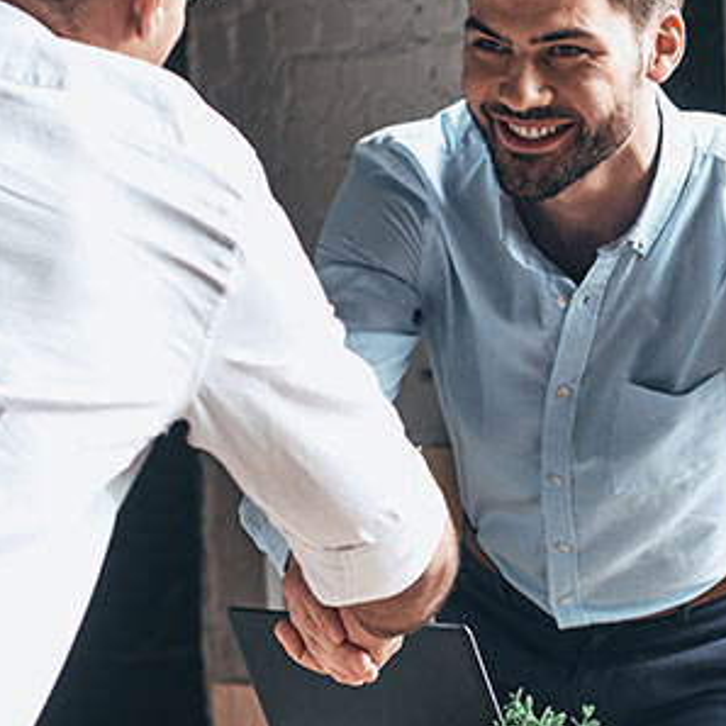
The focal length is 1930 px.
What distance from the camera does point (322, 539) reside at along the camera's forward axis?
1282 mm

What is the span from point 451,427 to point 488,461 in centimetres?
10

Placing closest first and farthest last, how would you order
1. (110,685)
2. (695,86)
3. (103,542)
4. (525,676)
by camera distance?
1. (103,542)
2. (525,676)
3. (695,86)
4. (110,685)

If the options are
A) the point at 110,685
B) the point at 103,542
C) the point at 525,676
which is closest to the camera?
the point at 103,542

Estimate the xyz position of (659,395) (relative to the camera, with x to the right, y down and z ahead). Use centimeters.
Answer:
(34, 4, 226)

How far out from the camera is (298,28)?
3.78 meters

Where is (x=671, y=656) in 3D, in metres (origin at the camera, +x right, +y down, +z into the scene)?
(0.35, 0.33, 2.21)

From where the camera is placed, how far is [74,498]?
3.57 feet

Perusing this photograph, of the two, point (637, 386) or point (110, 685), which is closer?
point (637, 386)

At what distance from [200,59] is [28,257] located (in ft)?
9.79

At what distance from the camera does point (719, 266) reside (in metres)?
2.25

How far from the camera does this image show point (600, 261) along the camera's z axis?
2.29m

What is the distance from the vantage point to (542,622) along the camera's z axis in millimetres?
2284

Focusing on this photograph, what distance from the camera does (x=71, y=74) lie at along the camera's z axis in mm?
1133

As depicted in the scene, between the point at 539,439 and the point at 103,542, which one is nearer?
the point at 103,542

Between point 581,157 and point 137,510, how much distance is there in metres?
1.83

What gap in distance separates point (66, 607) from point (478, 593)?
1.29 m

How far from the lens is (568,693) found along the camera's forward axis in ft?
7.26

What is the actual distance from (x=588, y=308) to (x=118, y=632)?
1.81m

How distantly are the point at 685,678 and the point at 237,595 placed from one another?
1.83m

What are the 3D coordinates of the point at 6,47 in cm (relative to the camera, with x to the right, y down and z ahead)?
(-21, -19, 113)

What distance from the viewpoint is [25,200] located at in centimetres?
107
